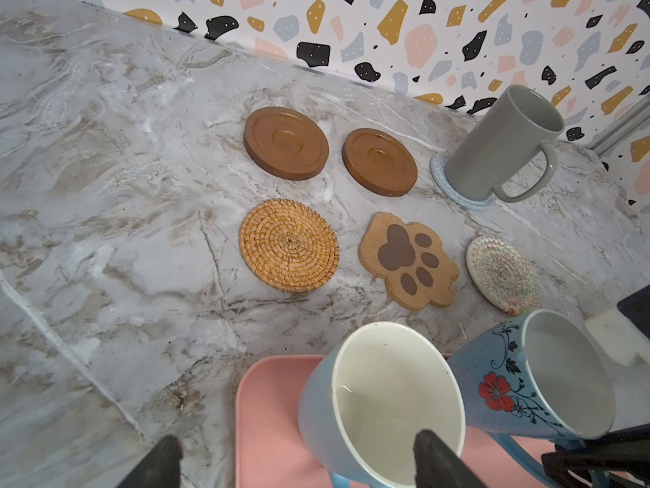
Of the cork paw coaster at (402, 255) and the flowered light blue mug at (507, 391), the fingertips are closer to the flowered light blue mug.
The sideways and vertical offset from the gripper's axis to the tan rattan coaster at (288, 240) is 0.9 centimetres left and 3.2 centimetres down.
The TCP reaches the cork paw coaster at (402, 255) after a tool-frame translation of 12.2 centimetres right, 5.9 centimetres down and 26.6 centimetres forward.
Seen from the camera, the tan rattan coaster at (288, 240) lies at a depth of 32.4 centimetres.
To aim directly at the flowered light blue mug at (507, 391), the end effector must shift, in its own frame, down.
